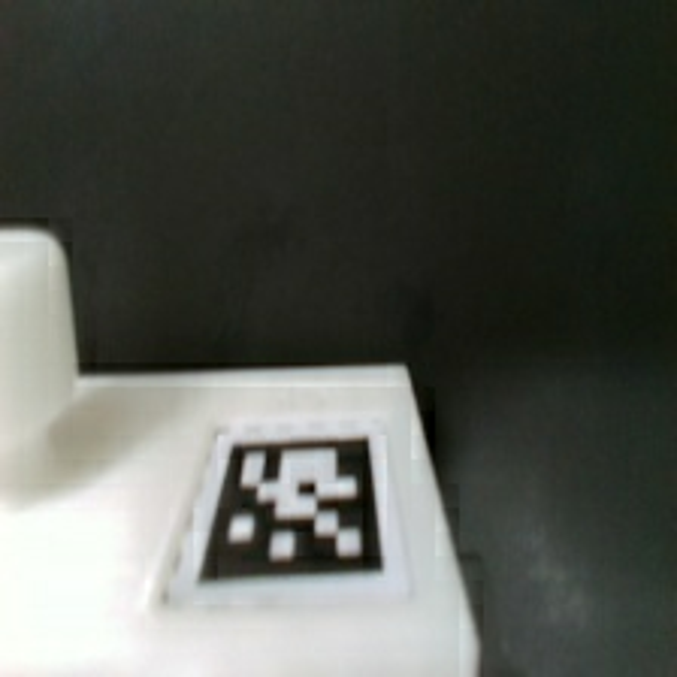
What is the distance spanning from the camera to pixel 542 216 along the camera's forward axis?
0.086 m

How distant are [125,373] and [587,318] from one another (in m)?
0.088

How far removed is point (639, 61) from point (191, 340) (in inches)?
3.33

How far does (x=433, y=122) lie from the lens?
0.084 meters

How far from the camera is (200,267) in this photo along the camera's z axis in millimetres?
89

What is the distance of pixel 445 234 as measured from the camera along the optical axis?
87 millimetres

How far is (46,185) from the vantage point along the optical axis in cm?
8.8

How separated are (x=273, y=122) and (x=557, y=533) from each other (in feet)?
0.234

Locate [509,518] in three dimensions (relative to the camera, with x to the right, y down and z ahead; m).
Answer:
(0.033, 0.021, 0.096)

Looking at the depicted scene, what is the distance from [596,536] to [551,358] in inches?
0.94

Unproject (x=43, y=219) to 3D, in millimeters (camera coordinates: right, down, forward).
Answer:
(-56, -12, 89)

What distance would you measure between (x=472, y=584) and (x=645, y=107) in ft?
0.194

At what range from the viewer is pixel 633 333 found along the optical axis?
0.293 ft

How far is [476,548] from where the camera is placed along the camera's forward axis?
9.7 centimetres

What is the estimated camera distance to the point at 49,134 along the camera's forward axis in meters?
0.086

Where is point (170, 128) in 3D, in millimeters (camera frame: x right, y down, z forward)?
(-31, -21, 86)

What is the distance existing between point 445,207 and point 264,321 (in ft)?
0.117

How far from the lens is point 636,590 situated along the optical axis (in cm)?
9.7
